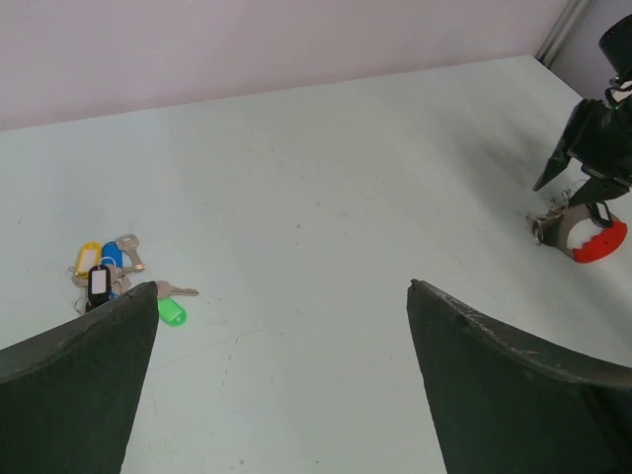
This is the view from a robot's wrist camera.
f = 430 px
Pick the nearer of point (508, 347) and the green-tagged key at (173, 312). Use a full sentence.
For point (508, 347) versus the green-tagged key at (173, 312), closer to the camera is point (508, 347).

